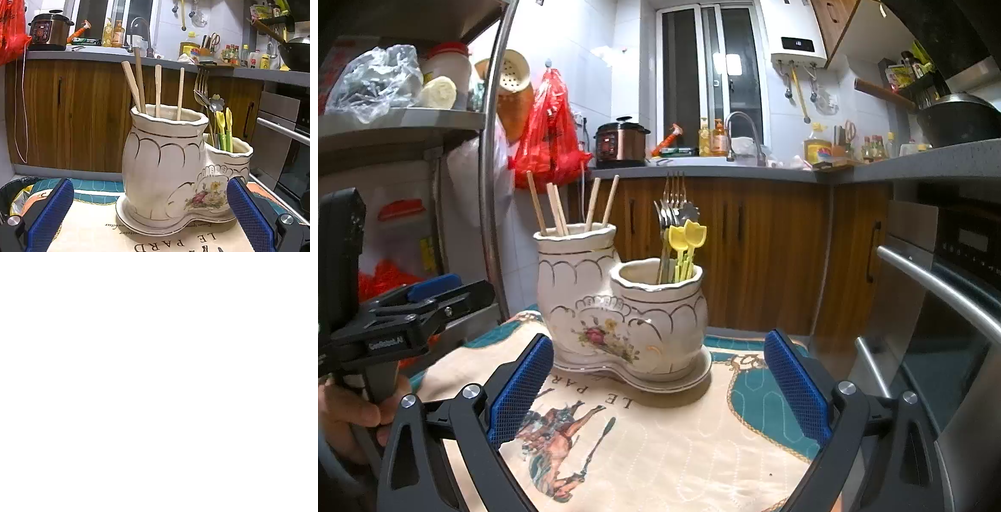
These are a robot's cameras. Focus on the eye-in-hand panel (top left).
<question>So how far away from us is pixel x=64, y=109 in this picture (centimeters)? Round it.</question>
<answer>98cm</answer>
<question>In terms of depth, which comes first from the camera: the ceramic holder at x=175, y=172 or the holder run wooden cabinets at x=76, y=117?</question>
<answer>the ceramic holder</answer>
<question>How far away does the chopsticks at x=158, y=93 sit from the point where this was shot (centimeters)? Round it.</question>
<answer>24cm</answer>
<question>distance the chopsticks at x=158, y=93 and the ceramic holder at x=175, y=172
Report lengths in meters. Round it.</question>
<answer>0.11m</answer>
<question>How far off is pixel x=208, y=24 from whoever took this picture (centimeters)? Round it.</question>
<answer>154cm</answer>
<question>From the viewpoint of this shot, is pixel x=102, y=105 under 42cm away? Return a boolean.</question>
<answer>false</answer>
